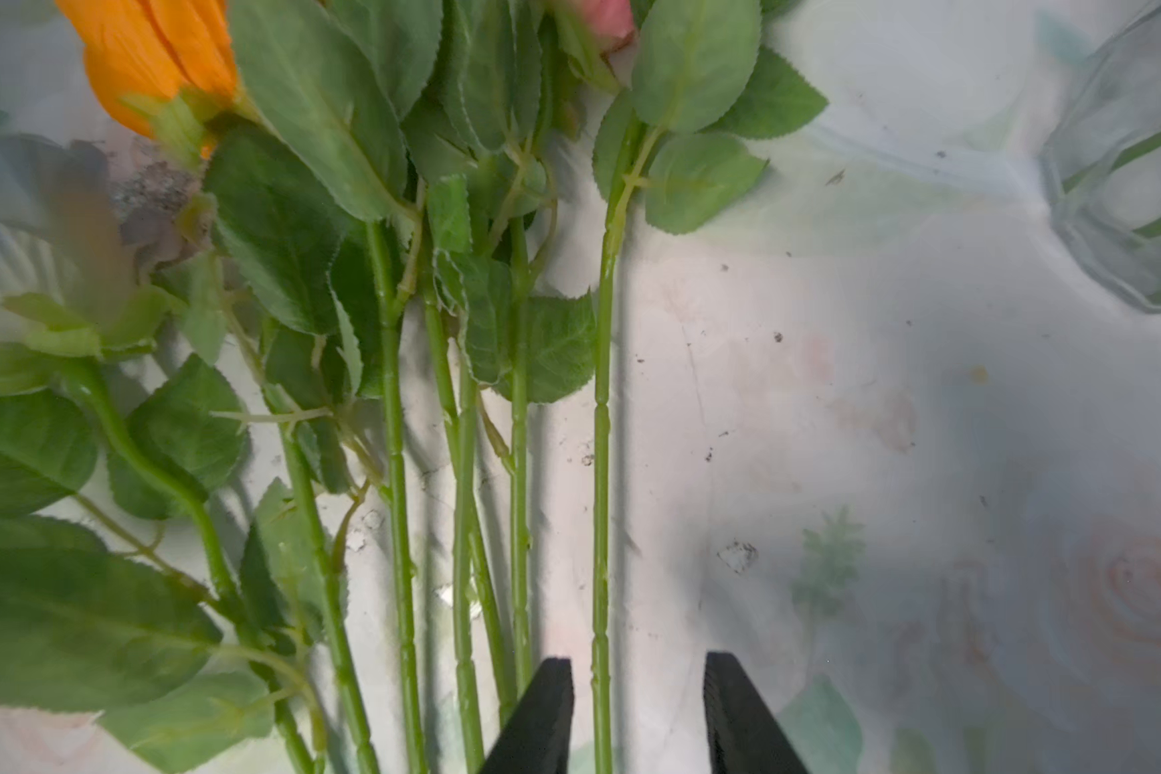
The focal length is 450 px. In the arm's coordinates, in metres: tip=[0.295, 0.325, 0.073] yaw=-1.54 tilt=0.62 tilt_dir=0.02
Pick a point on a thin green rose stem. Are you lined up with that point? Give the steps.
Thin green rose stem: pixel (386, 294)
Spot straight below the gripper: (627, 605)
Gap right in the image ≈ -0.075 m
Gap up in the image ≈ 0.090 m
Image right, in the arm's axes = (cos(yaw), sin(yaw)) = (cos(-1.54), sin(-1.54)) = (0.031, -1.000)
Image up, in the arm's axes = (-sin(yaw), cos(yaw)) = (1.000, 0.031)
Move = gap right × image right + gap up × image up = -0.075 × (0.031, -1.000) + 0.090 × (1.000, 0.031) = (0.088, 0.078) m
Target = tip + move = (0.295, 0.325) + (0.088, 0.078) = (0.383, 0.403) m
Distance to move = √(0.088² + 0.078²) = 0.118 m
Lined up (within 0.02 m)? 0.118 ≥ 0.02, so no
